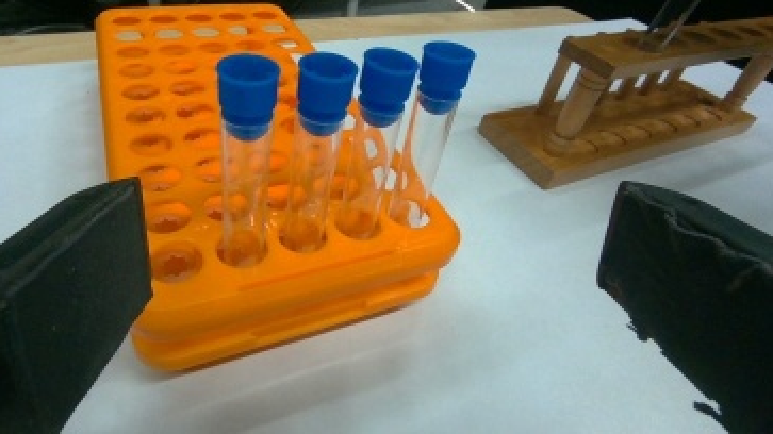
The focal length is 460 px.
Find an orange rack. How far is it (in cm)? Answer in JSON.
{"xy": [224, 311], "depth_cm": 14.7}
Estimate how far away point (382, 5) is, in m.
2.275
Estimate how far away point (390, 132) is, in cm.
14.6
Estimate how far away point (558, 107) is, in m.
0.336
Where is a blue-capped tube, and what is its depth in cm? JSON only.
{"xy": [329, 71], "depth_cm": 12.8}
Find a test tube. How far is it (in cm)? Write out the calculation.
Pixel: (245, 71)
Opposite edges: (222, 159), (269, 159)
Span in pixels = 269 - 222 = 47 px
Real span ≈ 1.3 cm
Distance = focal length × real span / span in pixels = 460 × 1.3 / 47 = 12.7 cm
